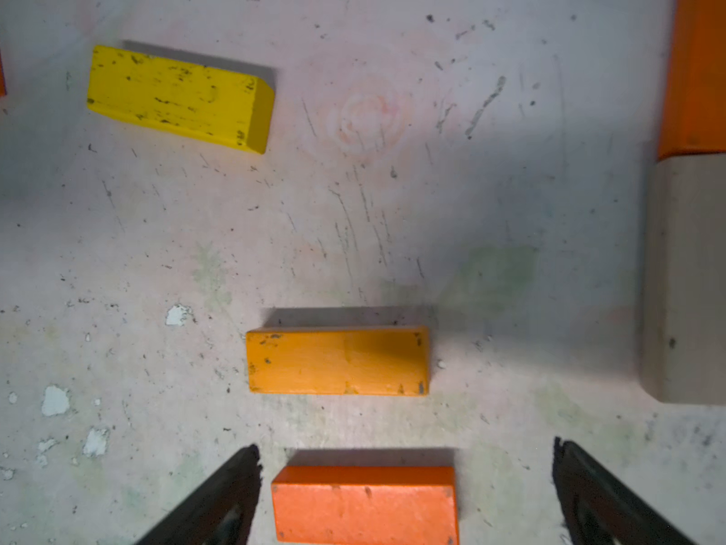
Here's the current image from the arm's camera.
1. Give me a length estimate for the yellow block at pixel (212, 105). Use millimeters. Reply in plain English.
The estimate for the length of the yellow block at pixel (212, 105) is 92 mm.
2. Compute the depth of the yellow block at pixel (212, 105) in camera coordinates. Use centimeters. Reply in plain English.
The range from the camera to the yellow block at pixel (212, 105) is 14.4 cm.
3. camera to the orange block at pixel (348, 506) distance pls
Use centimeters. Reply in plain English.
The estimated depth of the orange block at pixel (348, 506) from the camera is 14.5 cm.
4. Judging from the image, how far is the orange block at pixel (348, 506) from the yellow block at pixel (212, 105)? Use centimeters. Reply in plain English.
Taking depth into account, the orange block at pixel (348, 506) and the yellow block at pixel (212, 105) are 18.7 cm apart.
